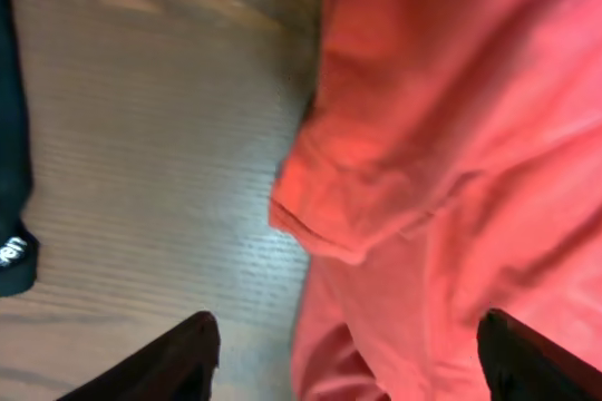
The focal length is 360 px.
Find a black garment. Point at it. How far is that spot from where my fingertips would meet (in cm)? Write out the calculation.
Where the fingertips would meet: at (345, 329), depth: about 9.5 cm
Black garment: at (13, 244), depth: about 20.1 cm
Forward = object depth - fingertip depth = 20.1 - 9.5 = 10.6 cm
Right of the fingertips: about -18.7 cm
Down from the fingertips: about -1.0 cm
Straight-line distance = sqrt(forward^2 + right^2 + down^2) = sqrt(10.6^2 + (-18.7)^2 + (-1.0)^2) = 21.5 cm
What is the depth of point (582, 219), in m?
0.22
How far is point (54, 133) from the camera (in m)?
0.19
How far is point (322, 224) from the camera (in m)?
0.20
